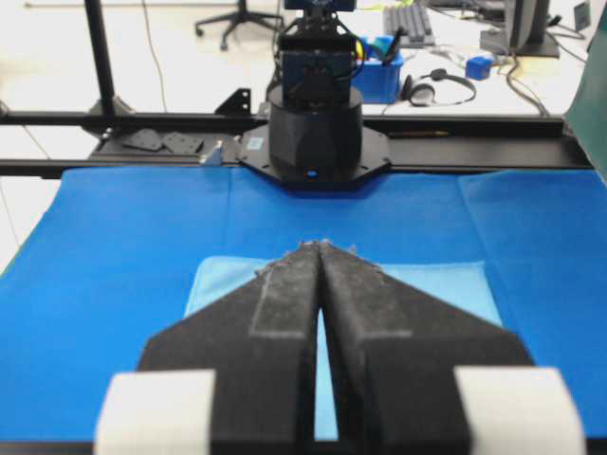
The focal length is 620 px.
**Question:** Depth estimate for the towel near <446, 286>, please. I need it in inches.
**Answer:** roughly 23.3 inches

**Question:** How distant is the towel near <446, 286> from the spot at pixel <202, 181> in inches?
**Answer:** roughly 13.4 inches

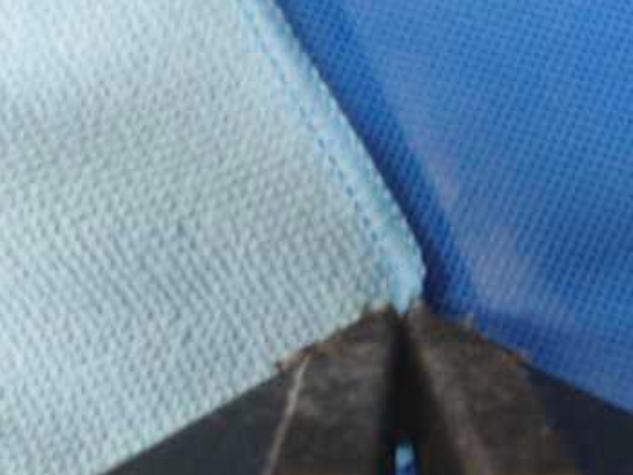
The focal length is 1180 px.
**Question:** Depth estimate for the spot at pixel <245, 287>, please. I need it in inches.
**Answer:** roughly 6.6 inches

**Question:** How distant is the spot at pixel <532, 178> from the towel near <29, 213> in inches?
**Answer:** roughly 2.8 inches

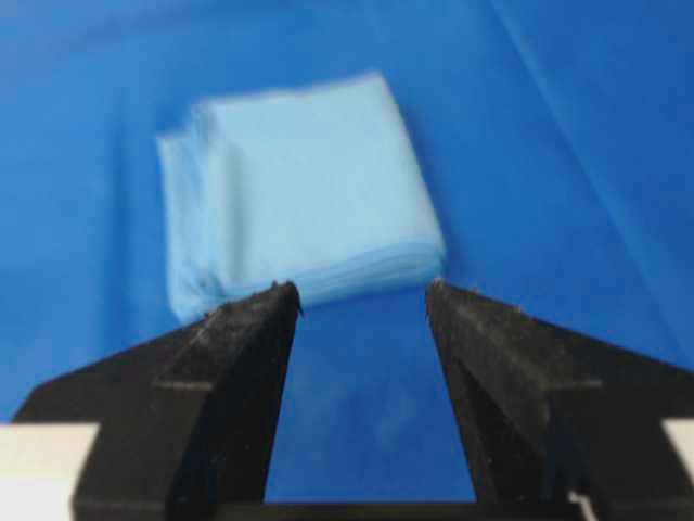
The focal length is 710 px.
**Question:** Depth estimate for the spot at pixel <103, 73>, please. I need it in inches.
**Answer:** roughly 19.4 inches

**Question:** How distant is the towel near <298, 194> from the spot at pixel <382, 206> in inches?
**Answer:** roughly 1.9 inches

